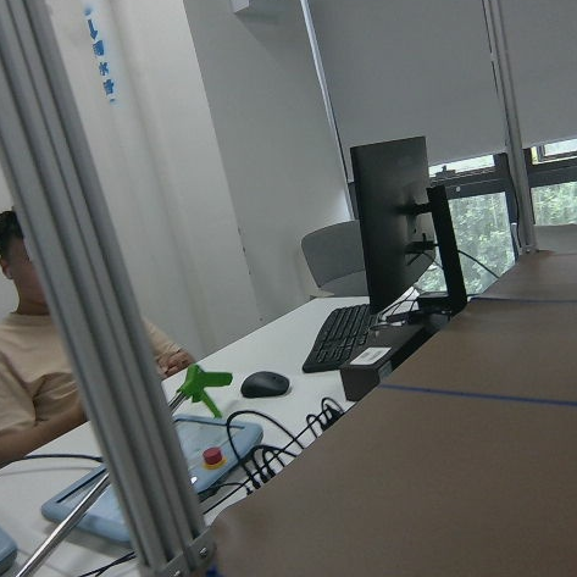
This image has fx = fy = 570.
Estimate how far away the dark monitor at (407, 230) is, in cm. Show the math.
Real size ≈ 31.1 cm
Edges: (394, 140), (415, 283)
Size in the image = √((415 - 394)² + (283 - 140)²) = 145 px
Depth = focal length × real size / size in the image = 570 × 31.1 / 145 = 122.3 cm
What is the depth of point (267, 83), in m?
2.56
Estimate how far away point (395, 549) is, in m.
0.49
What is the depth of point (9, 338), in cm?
130.4
